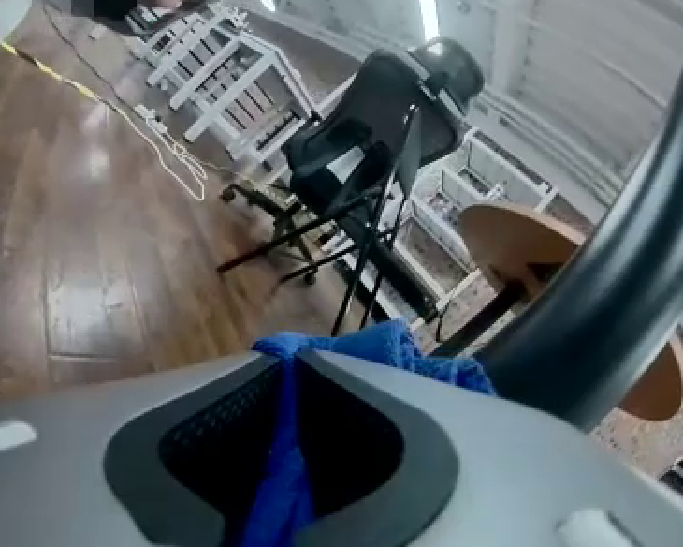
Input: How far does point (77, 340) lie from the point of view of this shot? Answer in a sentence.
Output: The camera is 27.7 cm from point (77, 340).
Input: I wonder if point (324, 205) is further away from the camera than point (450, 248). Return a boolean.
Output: False
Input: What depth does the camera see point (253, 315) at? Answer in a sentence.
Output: Its depth is about 77.6 cm.
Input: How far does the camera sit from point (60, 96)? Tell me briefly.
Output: About 44.8 cm.
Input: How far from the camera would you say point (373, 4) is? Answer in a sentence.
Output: The depth is 287.3 cm.
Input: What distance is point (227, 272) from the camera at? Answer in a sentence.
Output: It's about 79.7 cm away.
